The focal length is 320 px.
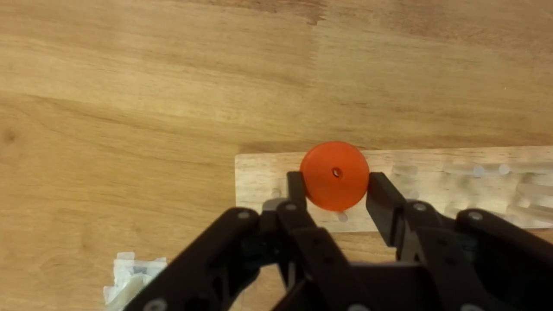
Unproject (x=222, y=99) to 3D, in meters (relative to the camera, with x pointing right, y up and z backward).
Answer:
(-0.039, 0.041, -0.224)

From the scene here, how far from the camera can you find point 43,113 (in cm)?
22.6

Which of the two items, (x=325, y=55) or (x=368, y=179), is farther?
(x=325, y=55)

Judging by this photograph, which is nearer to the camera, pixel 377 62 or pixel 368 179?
pixel 368 179

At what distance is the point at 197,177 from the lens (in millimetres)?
223

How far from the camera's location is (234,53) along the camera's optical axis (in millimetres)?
225

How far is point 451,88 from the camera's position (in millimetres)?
222

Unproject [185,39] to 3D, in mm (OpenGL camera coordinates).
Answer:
(-66, 83, -225)

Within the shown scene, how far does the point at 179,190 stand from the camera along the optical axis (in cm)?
22.3

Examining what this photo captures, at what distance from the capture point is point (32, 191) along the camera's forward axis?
22.5 cm

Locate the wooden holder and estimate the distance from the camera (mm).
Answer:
(255,177), 209 mm

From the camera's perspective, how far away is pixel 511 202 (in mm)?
211

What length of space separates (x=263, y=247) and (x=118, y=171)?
15.4cm

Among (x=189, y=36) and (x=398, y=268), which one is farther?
(x=189, y=36)

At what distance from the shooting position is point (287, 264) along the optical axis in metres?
0.11

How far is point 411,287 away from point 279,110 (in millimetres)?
157

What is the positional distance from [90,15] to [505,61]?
0.965ft

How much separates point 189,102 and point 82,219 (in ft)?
0.37
